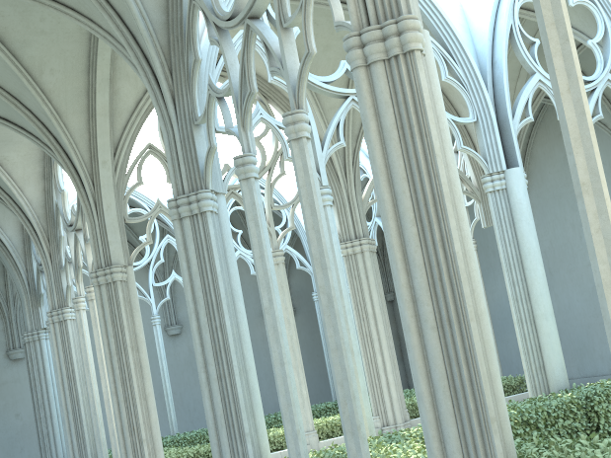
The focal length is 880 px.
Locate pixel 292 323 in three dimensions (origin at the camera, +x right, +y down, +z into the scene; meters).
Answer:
(-0.22, 1.67, 15.53)

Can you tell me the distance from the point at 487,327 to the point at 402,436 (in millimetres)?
4004

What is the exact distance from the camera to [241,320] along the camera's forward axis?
1019cm

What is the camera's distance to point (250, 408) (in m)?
9.91

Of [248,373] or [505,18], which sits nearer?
[248,373]

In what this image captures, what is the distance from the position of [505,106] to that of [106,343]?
23.7ft

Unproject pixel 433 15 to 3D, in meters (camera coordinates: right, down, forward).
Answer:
(1.81, -3.01, 12.36)

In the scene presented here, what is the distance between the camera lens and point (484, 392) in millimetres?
5633

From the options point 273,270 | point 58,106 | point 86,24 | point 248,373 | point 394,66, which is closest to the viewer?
point 394,66

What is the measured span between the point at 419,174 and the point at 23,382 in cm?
2206

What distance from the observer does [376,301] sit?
52.7ft

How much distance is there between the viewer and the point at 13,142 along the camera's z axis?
1763cm

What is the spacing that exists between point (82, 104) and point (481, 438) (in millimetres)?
10306

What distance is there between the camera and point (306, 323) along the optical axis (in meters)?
29.6

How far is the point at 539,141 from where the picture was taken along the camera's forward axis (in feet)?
76.7

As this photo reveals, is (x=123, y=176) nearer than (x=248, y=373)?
No

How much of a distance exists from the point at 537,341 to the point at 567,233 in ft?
37.9

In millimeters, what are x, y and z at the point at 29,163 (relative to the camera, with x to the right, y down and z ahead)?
(-5482, -1295, 18015)

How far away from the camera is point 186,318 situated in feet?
91.7

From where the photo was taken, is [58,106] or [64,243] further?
[64,243]

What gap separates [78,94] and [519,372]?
626 inches

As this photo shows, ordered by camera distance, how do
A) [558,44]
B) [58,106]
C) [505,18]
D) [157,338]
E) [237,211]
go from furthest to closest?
[237,211], [157,338], [58,106], [505,18], [558,44]

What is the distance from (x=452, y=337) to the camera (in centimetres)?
577
